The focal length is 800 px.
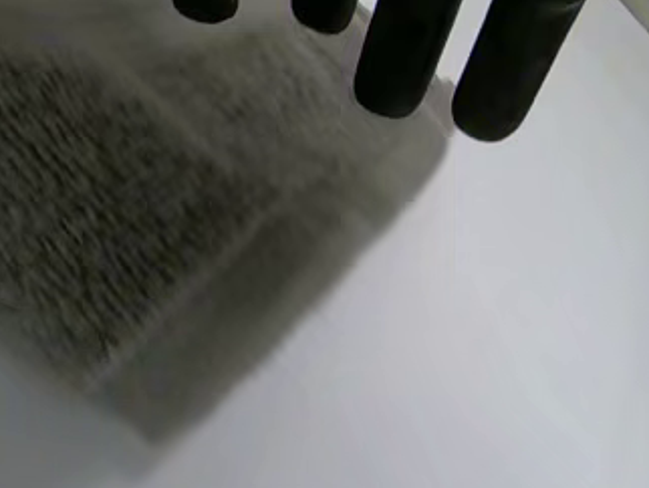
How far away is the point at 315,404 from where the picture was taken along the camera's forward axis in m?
0.19

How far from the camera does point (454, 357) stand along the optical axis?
235mm

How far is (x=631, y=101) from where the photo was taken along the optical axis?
498mm

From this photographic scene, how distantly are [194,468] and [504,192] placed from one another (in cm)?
18.7

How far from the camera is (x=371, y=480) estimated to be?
190mm

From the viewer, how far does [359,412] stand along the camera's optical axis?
0.20 meters

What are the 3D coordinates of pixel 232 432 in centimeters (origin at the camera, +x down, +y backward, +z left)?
(4.0, -16.9, 2.0)

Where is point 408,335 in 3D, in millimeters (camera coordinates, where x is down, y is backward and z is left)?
(25, -224, -22)

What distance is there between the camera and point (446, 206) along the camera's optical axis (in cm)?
26.9

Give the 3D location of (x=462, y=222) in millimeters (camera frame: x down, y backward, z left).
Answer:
(-7, -272, -45)

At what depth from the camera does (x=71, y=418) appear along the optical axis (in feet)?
0.47

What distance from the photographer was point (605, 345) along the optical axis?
305 mm

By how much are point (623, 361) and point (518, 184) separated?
0.247 feet

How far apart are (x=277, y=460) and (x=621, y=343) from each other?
186 mm

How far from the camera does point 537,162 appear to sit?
0.34 metres

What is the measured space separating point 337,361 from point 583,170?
0.22 m
